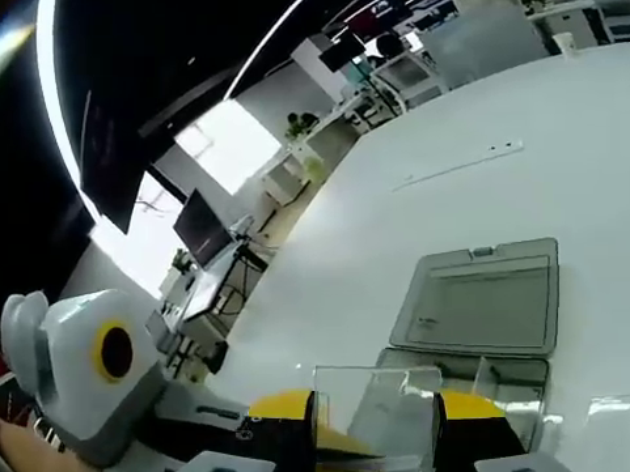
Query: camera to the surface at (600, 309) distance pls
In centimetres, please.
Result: 13.3
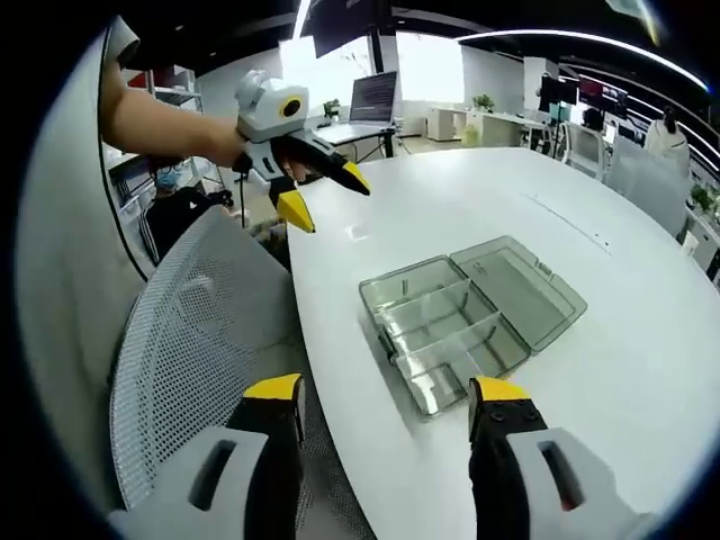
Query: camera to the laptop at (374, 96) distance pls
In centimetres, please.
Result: 77.7
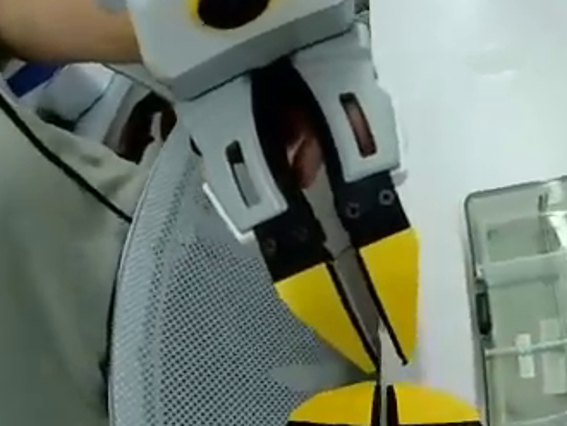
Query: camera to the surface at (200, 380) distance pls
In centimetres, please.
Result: 23.1
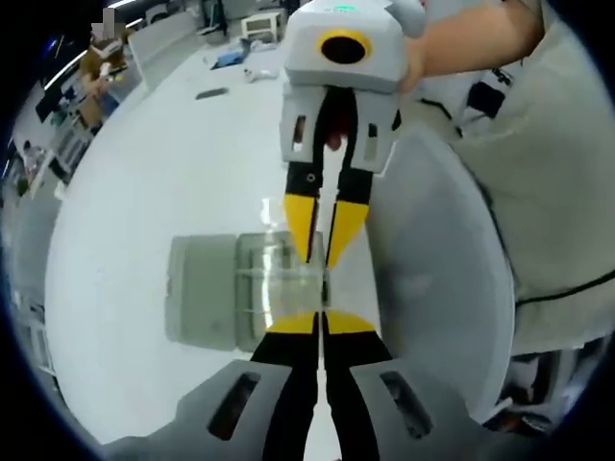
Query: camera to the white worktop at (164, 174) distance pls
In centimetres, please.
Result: 36.8
